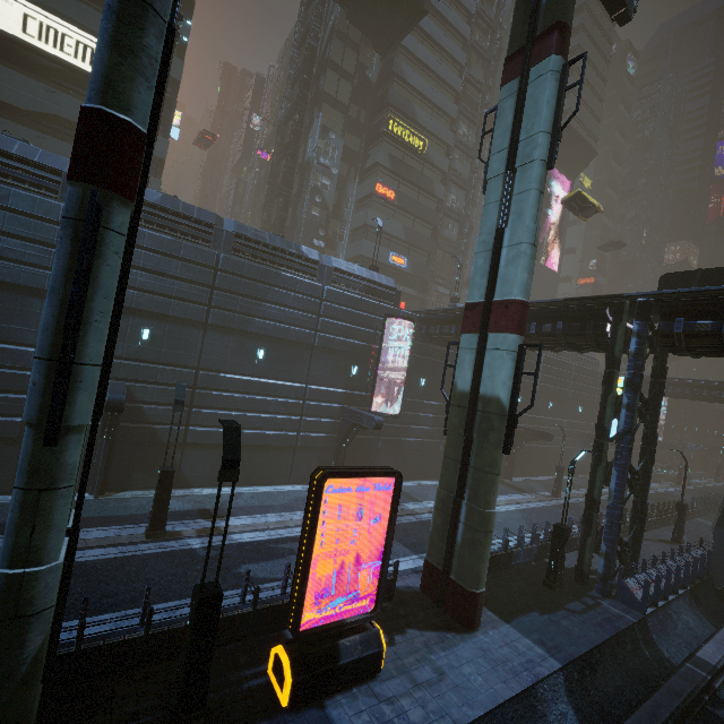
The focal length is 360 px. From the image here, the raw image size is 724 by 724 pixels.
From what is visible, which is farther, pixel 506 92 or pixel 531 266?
pixel 506 92

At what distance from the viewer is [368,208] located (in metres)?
34.2

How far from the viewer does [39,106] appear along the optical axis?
2261 cm

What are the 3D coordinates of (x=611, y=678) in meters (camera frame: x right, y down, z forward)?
(7.54, 9.56, 10.95)

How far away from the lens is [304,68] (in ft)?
108

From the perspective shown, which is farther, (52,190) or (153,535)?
(52,190)

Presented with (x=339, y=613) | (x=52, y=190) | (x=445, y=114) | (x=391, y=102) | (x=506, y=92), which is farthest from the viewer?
(x=445, y=114)

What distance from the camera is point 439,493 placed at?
40.9 feet

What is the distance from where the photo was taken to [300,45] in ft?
120

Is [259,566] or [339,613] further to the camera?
[259,566]

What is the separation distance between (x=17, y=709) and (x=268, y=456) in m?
15.4

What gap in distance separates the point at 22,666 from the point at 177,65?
34.9m

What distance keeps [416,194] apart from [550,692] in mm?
38434

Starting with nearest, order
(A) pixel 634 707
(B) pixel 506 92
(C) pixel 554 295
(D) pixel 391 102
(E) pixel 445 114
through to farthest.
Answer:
(A) pixel 634 707, (B) pixel 506 92, (D) pixel 391 102, (E) pixel 445 114, (C) pixel 554 295

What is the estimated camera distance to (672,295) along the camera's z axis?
14016 millimetres

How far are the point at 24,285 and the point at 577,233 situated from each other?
282 feet

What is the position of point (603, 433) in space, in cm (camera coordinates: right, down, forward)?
(1013, 301, 1519)

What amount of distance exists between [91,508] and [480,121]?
51521mm

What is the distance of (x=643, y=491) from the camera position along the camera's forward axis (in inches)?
626

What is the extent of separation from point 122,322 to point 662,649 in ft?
81.5

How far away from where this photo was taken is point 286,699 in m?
7.41

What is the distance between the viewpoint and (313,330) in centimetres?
2148

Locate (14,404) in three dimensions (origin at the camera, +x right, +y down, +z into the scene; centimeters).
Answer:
(-1374, 168, 1430)
